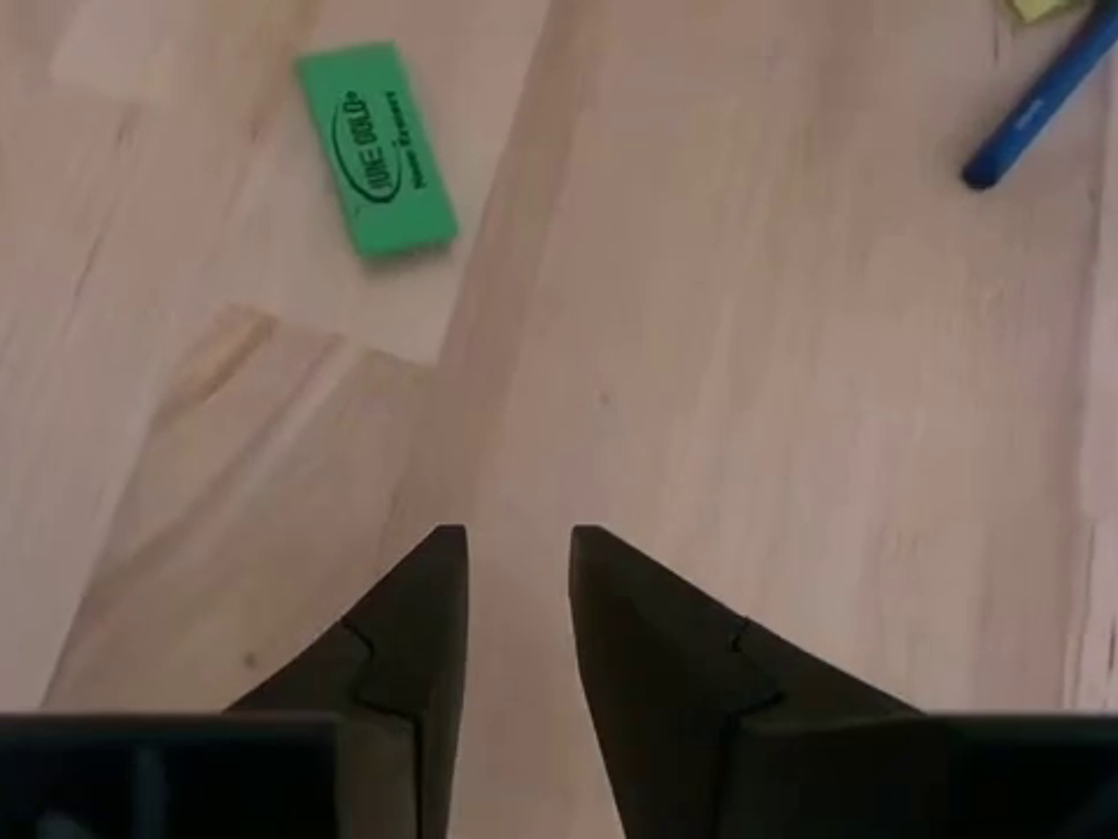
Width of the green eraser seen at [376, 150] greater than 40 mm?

no

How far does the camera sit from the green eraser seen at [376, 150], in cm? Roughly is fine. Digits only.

15

